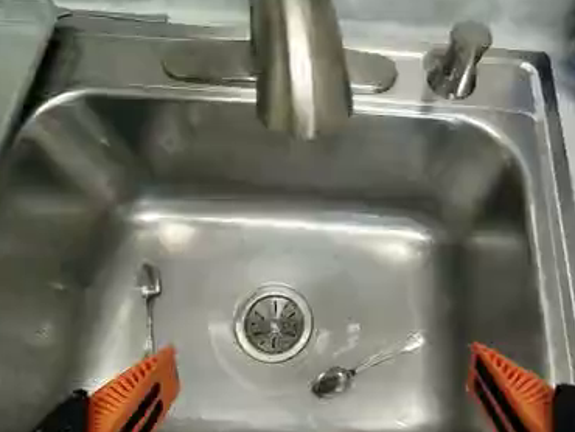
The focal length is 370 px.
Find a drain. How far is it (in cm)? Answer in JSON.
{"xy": [272, 325], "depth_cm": 54.5}
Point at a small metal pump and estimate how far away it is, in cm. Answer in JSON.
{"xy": [460, 59], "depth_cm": 37.6}
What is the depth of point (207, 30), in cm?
43.5
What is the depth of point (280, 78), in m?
0.18
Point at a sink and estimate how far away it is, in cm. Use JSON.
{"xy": [353, 257], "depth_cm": 56.6}
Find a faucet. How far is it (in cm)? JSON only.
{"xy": [292, 22], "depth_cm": 17.5}
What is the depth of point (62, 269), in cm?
46.1
